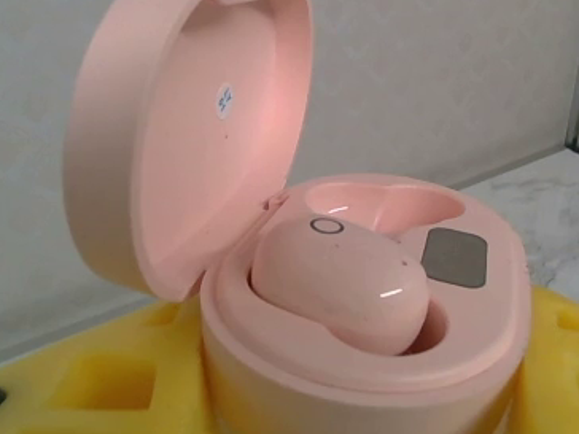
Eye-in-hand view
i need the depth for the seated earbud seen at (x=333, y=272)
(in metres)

0.067 m

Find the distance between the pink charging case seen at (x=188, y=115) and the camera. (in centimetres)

8.0 cm

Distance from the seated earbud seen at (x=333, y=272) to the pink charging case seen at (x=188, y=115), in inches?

1.1 in

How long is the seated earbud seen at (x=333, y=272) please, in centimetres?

2.0 cm

